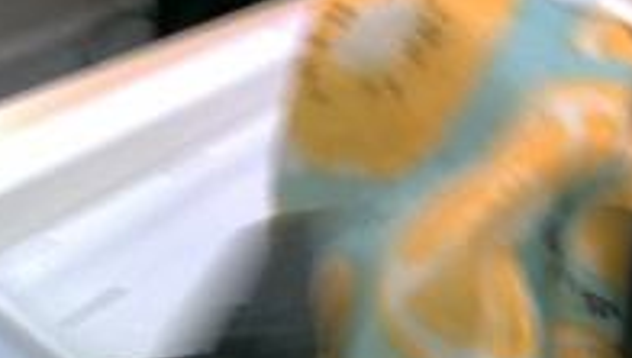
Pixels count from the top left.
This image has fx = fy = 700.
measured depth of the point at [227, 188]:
45.2cm.
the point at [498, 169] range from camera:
8.3cm.
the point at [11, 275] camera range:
38.0cm.
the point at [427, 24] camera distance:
9.2cm.
